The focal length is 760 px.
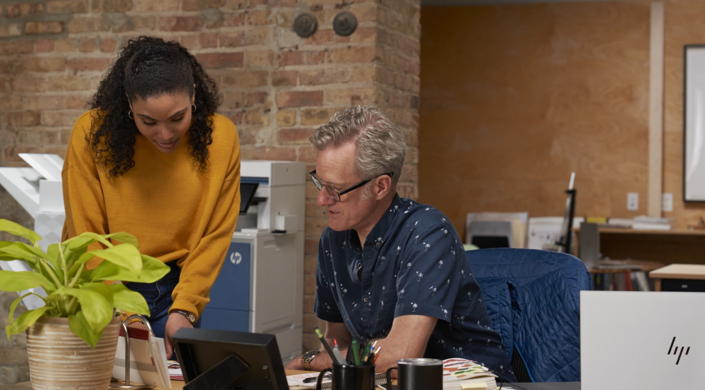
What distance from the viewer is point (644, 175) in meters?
5.88

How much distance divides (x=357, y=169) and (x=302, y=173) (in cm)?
200

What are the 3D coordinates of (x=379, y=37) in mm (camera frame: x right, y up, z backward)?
(125, 736, -3570)

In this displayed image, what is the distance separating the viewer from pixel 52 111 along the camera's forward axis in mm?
4033

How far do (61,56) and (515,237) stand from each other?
3.51 m

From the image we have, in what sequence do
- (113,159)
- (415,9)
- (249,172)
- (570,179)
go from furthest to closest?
(570,179)
(415,9)
(249,172)
(113,159)

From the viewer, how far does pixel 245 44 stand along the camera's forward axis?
12.4ft

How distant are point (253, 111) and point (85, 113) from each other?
1860 millimetres

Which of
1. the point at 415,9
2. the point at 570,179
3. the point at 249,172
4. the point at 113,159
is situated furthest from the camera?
the point at 570,179

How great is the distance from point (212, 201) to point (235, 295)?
144 cm

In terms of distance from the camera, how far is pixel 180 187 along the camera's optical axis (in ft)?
6.27

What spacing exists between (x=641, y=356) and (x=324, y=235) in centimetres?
89

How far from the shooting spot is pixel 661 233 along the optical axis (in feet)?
18.2

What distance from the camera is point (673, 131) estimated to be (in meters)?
5.81

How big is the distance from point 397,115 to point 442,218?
7.05 feet

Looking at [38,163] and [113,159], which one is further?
[38,163]

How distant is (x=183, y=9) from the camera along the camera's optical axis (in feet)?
12.7

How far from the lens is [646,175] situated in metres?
5.87

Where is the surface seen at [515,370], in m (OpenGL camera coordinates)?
(0.38, -0.41, -1.79)

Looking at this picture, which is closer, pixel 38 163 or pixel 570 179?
pixel 38 163

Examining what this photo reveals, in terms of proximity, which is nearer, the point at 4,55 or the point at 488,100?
the point at 4,55

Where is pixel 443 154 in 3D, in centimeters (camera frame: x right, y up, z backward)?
(75, 33, -626)

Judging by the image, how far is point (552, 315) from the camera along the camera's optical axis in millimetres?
1753
